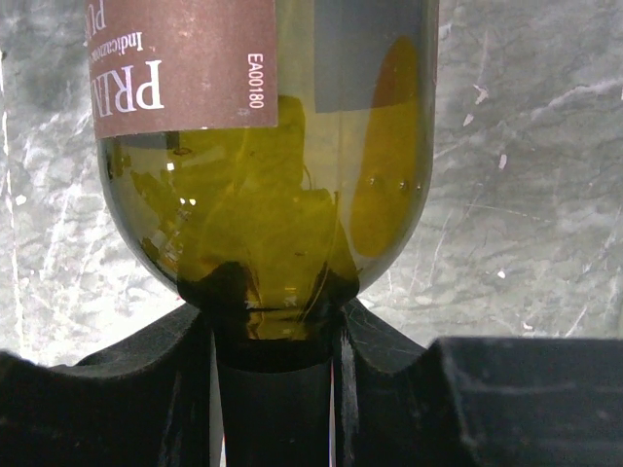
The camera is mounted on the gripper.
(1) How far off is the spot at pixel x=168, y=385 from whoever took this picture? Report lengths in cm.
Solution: 7.2 cm
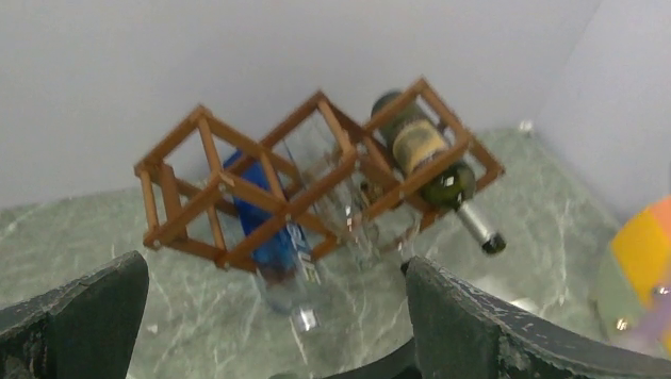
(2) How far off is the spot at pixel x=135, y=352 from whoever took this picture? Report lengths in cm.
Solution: 55.6 cm
